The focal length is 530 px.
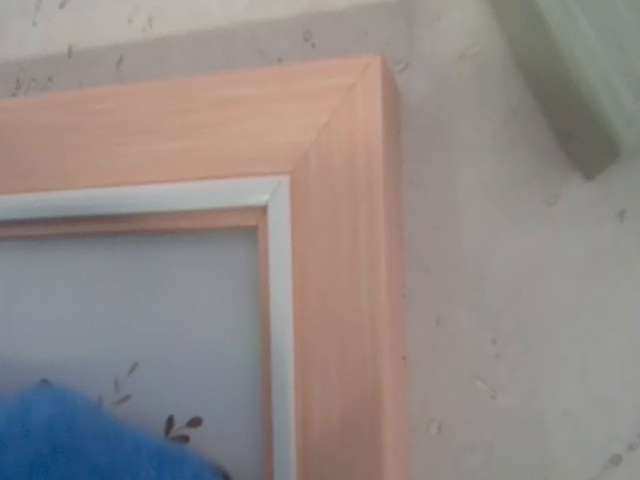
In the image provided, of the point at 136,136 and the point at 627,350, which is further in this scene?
the point at 136,136

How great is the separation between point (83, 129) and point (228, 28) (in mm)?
37

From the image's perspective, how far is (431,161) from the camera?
0.332 feet

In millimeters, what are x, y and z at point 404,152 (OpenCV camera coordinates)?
(16, -16, 102)

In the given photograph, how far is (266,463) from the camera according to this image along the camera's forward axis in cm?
10.3

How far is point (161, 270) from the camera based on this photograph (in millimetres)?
120

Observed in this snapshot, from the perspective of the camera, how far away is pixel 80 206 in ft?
0.375

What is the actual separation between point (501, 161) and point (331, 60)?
3.7cm

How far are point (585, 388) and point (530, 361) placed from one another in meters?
0.010

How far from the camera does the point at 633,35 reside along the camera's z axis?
0.077 m

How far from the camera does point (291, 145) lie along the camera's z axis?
0.343 ft

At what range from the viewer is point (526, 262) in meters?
0.096

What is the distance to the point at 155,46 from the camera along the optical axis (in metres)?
0.118

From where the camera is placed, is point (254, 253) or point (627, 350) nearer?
point (627, 350)

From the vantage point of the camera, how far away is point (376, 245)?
9.9 centimetres

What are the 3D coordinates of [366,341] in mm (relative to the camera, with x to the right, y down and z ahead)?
(9, 18, 99)

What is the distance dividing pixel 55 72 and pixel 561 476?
132 millimetres

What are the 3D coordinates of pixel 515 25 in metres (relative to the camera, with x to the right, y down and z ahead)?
(0.033, -0.034, 0.091)

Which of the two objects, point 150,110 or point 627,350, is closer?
point 627,350

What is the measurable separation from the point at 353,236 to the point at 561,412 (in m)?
0.048

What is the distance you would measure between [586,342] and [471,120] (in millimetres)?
43
